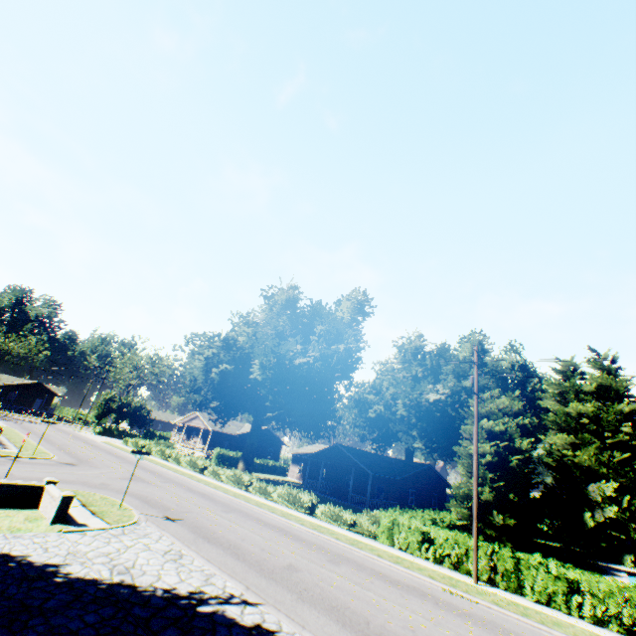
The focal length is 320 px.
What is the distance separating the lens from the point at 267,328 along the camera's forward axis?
3731 centimetres

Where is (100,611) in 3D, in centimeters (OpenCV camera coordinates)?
(-485, 656, 710)

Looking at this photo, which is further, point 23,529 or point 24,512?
point 24,512

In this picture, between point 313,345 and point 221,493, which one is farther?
point 313,345

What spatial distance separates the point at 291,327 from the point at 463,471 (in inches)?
856

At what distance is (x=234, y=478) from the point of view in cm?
2847

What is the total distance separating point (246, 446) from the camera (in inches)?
1439

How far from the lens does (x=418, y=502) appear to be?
3716 centimetres

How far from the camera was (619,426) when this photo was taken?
1501 inches

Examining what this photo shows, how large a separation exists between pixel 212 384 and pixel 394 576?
27914 millimetres

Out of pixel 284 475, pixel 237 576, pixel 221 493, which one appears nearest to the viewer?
pixel 237 576

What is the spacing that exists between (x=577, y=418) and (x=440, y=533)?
35.7m

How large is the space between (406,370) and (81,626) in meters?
51.2

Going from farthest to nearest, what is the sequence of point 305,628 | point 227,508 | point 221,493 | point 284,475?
point 284,475 → point 221,493 → point 227,508 → point 305,628

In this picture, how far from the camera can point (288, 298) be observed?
121ft

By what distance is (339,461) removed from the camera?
36625 millimetres

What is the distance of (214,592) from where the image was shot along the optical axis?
8.87 meters

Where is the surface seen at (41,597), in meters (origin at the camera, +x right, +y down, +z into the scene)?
(-6.21, 6.27, 7.13)

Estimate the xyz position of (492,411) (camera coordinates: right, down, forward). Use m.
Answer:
(17.41, 9.38, 31.75)

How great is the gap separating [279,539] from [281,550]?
1762mm

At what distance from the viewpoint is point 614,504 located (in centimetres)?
3628

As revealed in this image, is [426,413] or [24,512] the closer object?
[24,512]

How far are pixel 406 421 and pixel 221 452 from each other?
2819 cm
